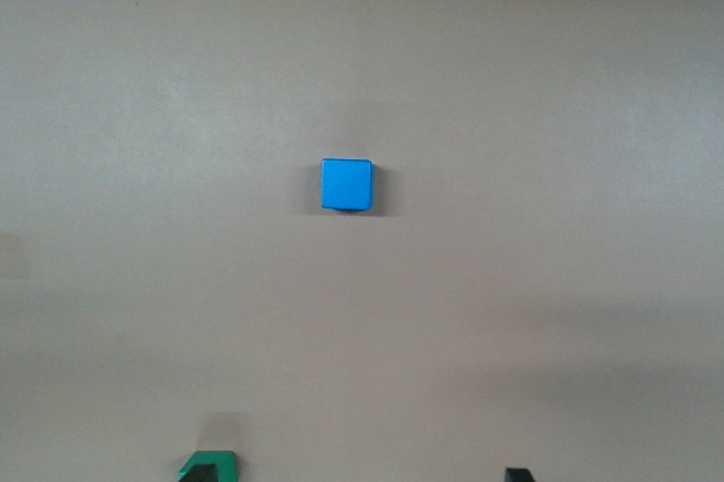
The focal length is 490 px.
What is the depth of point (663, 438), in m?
0.598
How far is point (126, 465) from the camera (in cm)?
61.4
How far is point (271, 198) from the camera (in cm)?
53.8
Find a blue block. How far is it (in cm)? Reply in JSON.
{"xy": [346, 176], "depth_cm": 48.2}
